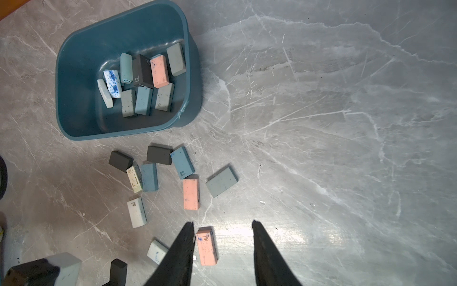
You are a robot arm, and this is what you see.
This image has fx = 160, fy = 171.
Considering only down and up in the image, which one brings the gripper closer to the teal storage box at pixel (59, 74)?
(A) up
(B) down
(A) up

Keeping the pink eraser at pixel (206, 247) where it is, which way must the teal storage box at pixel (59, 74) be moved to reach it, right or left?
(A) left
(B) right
(B) right

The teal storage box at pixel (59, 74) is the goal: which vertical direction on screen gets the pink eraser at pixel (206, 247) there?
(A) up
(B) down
(A) up

